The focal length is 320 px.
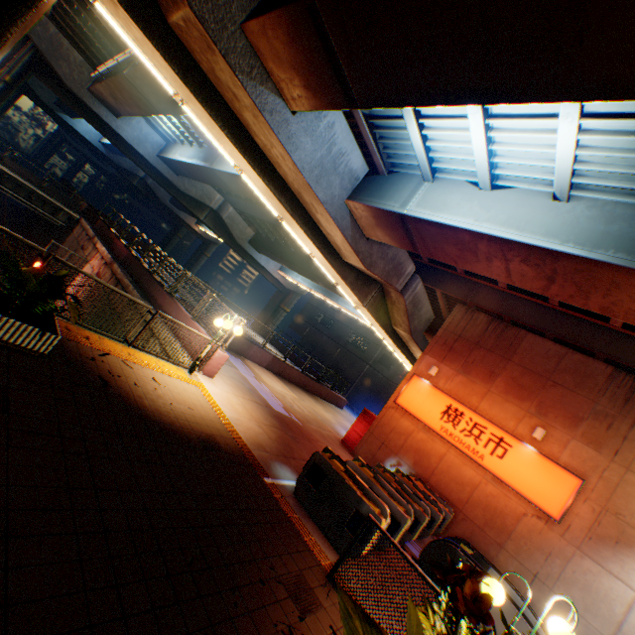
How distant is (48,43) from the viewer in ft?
64.5

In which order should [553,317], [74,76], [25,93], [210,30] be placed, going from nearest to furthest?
[210,30]
[553,317]
[74,76]
[25,93]

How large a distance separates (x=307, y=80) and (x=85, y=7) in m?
16.7

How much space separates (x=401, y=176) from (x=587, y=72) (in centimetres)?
653

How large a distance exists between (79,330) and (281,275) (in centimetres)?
3200

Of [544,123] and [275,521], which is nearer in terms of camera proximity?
[275,521]

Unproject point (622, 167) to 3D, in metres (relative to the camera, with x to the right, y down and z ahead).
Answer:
(5.90, -2.91, 6.14)

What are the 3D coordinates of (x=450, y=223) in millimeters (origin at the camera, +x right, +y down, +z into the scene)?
(3566, -2506, 8484)

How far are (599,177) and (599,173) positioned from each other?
103 millimetres

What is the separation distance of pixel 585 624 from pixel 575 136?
42.7 ft

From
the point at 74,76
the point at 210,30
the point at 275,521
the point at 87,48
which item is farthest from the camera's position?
the point at 74,76

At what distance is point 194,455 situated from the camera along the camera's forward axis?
5.77 m

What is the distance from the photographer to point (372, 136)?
9.68 metres

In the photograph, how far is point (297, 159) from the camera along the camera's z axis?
9.29 meters

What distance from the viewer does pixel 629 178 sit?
6273 mm

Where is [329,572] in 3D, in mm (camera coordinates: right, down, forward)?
(200, 4118, 5117)

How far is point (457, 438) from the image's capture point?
41.8ft

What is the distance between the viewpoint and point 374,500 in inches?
252

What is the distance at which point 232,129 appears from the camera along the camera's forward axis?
919 centimetres

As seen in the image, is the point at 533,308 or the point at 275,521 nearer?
the point at 275,521

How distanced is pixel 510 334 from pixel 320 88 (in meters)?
12.0

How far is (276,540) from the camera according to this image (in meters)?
5.17
